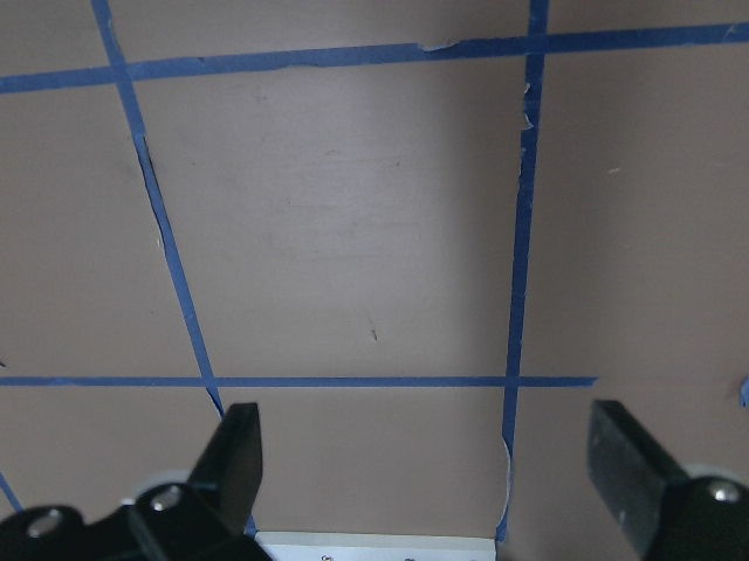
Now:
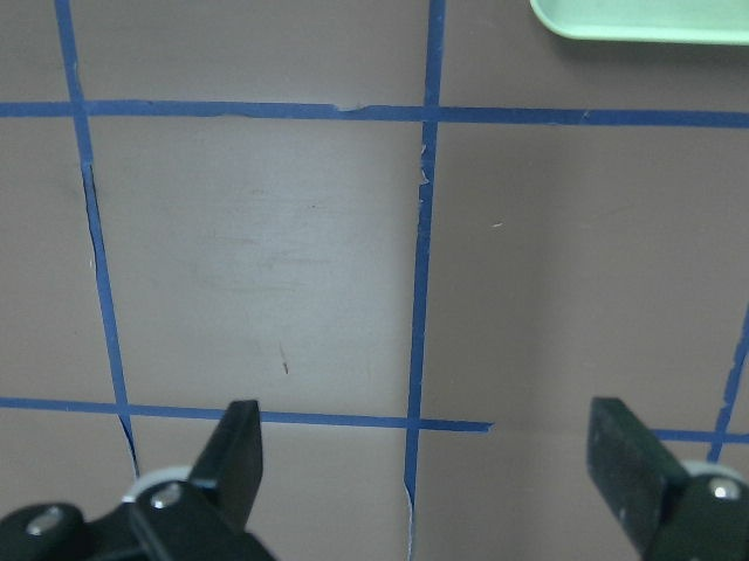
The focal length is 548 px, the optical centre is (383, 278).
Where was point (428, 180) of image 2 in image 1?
[532, 125]
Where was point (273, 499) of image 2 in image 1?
[367, 456]
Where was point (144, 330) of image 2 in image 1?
[222, 306]
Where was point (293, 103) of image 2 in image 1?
[368, 45]
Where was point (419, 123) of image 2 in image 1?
[522, 57]
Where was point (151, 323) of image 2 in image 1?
[229, 298]
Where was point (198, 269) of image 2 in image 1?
[273, 241]
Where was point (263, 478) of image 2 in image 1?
[357, 438]
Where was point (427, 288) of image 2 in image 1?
[529, 245]
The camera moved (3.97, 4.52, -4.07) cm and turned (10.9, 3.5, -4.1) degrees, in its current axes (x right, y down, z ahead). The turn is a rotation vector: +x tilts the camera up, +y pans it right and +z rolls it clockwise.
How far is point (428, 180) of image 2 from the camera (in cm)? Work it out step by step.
In image 1: (532, 125)
Lens distortion: small
Corrected for the turn = (532, 125) rotated by (-10.9, -3.5, 4.1) degrees = (499, 244)
Parallax in x = 499 - 428 = 71 px
Pixels from centre = 499 - 383 = 116 px
Depth = (focal length × move right - pixels from centre × move ahead) / parallax = (548 × 3.97 - 116 × (-4.07)) / 71 = (2175.56 - (-472.12)) / 71 = 2647.68 / 71 = 37.3 cm
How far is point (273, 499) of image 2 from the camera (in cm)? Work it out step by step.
In image 1: (367, 456)
Lens distortion: small
Corrected for the turn = (367, 456) rotated by (-10.9, -3.5, 4.1) degrees = (313, 578)
Parallax in y = 578 - 499 = 79 px
Pixels from centre = 578 - 278 = 300 px
Depth = (focal length × move down - pixels from centre × move ahead) / parallax = (548 × 4.52 - 300 × (-4.07)) / 79 = (2476.96 - (-1221)) / 79 = 3697.96 / 79 = 46.8 cm
